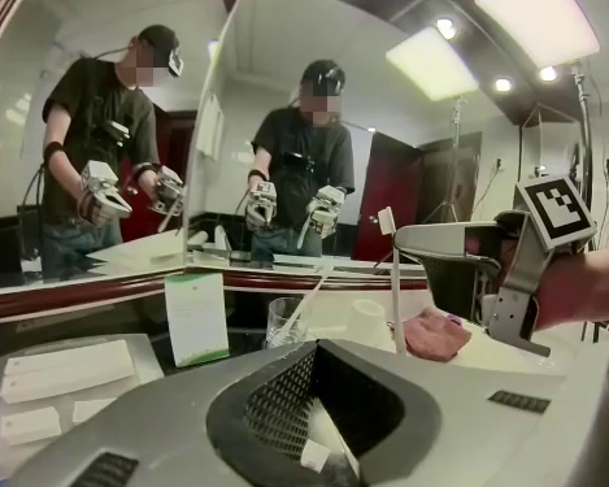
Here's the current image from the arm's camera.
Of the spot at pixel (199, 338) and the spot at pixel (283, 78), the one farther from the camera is the spot at pixel (283, 78).
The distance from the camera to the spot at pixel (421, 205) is 197 centimetres.
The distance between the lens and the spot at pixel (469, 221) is 132 centimetres.
